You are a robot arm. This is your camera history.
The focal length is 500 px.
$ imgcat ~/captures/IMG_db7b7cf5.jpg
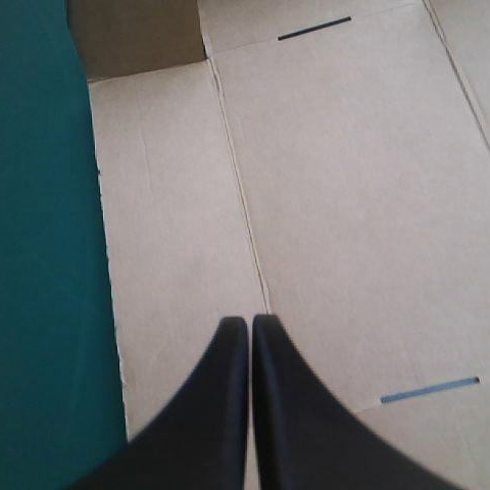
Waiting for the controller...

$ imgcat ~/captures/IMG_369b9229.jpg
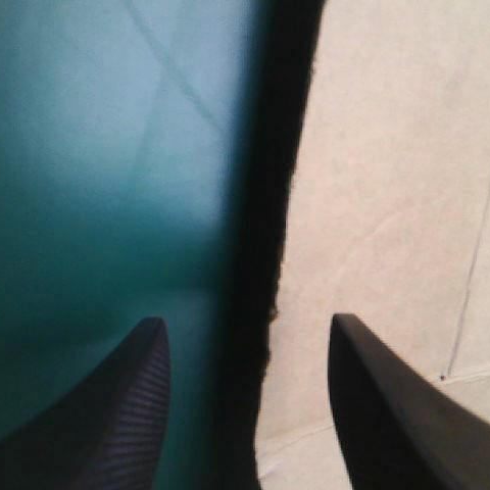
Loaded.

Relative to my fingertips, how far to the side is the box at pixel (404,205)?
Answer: Right: 5.2cm.
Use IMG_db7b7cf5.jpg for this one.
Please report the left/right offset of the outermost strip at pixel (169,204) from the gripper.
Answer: Left: 5.3cm.
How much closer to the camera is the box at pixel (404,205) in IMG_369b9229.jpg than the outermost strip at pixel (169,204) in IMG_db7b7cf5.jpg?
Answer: 18.5cm.
